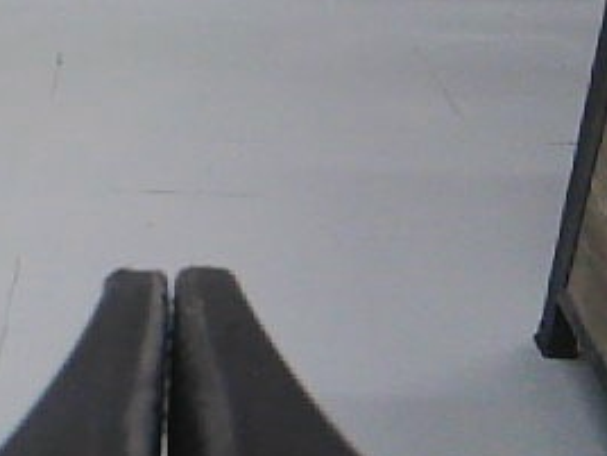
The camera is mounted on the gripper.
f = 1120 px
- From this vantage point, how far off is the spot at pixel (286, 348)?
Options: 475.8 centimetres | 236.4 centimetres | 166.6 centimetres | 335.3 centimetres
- 166.6 centimetres
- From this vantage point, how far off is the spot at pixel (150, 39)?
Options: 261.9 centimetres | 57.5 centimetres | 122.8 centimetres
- 261.9 centimetres
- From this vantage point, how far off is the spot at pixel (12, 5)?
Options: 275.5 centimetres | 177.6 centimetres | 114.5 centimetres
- 275.5 centimetres
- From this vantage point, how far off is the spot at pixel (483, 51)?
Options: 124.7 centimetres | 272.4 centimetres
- 272.4 centimetres
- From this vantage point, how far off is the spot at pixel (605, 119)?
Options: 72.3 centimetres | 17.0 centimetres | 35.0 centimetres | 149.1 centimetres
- 149.1 centimetres
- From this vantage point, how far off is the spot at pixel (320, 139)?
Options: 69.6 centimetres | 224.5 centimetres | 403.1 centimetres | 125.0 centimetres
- 224.5 centimetres
